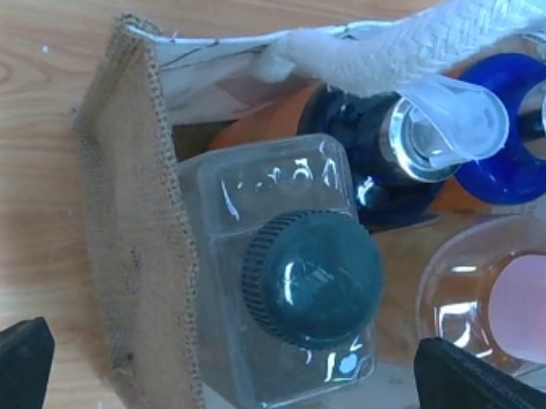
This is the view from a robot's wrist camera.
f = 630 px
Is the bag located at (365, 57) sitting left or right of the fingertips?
right
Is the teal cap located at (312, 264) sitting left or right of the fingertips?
right
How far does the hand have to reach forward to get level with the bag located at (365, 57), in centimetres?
3
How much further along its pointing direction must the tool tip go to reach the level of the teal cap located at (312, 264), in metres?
0.02
